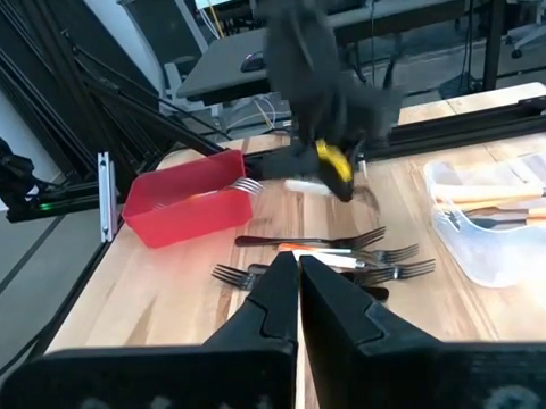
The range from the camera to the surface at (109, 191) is 0.6 m.
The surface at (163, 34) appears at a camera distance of 2.0 m.
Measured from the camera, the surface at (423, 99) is 2.7 m away.
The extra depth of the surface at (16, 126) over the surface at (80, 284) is 2.1 m.
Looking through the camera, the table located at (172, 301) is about 0.5 m away.
